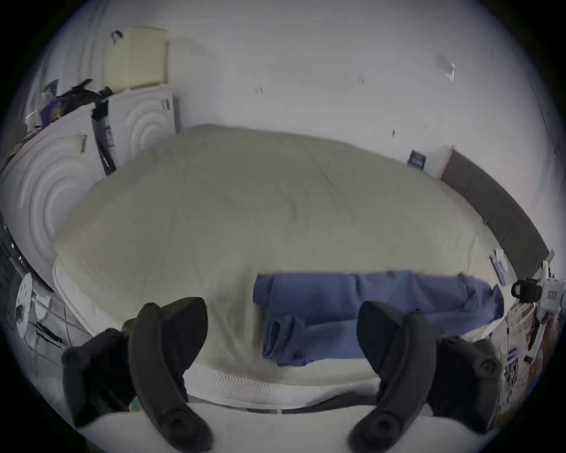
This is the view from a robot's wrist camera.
Can you measure the spot at (147, 260) to the spot at (312, 239), in centimeters? Round it.
Answer:
About 30 cm apart.
Of the two, the spot at (263, 216) and the spot at (162, 111), which one is farther back?
Answer:
The spot at (162, 111), I'd say.
how much deeper in the frame is the spot at (262, 153) than the spot at (216, 201)
In centimeters, please. Round it.
Answer:
24 cm.
Tell me how far into the scene the spot at (147, 260) sits, measured from the camera. In centimeters, please. Round it.
Answer:
Looks like 23 cm.
